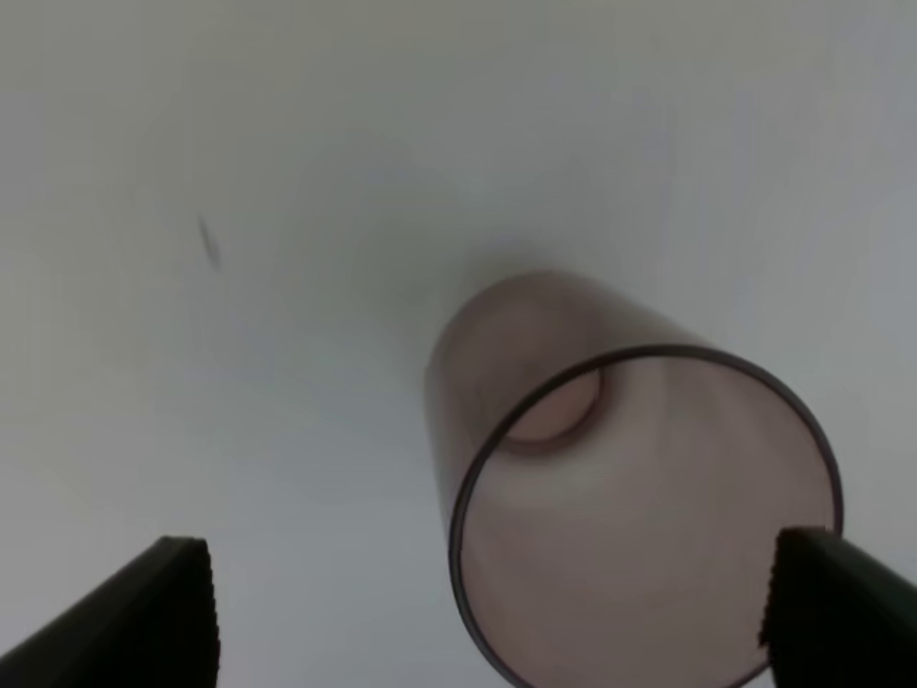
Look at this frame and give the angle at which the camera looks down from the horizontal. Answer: About 74°
